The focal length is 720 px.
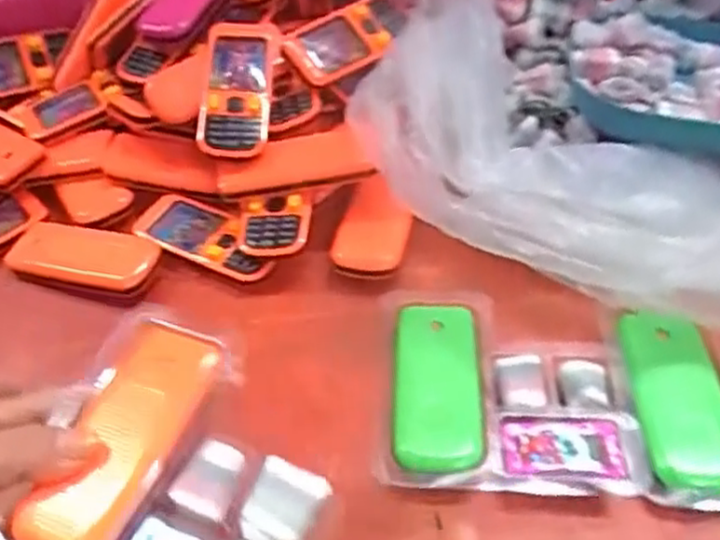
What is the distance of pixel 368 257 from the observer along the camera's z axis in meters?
0.44

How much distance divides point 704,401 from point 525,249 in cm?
11.6

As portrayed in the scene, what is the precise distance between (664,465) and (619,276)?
93mm

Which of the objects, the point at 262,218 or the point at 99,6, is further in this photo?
the point at 99,6

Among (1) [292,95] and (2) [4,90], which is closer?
(1) [292,95]

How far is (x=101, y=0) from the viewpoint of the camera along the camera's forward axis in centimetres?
51.4

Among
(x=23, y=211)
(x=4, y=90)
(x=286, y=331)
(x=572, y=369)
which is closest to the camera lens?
(x=572, y=369)

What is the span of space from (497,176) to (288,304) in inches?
5.88

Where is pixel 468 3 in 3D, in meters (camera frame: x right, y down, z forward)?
(0.076, -0.189, 0.511)

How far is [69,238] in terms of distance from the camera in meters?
0.46

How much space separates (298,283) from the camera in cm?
44.5

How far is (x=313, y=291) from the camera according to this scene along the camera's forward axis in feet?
1.45

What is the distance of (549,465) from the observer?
0.35 meters

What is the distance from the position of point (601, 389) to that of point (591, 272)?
0.197ft

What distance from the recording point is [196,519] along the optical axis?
0.27m

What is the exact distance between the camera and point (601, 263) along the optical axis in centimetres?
36.5

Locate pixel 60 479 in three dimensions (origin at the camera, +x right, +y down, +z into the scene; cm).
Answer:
(-11.8, 8.2, 27.9)

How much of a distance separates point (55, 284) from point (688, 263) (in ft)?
1.21

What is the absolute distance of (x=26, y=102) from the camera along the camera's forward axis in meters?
0.53

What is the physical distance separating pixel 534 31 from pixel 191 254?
29.2cm

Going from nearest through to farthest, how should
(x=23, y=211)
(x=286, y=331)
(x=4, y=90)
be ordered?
(x=286, y=331) → (x=23, y=211) → (x=4, y=90)

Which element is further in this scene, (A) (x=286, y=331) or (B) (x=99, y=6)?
(B) (x=99, y=6)

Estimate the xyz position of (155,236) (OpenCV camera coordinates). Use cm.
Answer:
(-13.5, -2.2, 46.8)
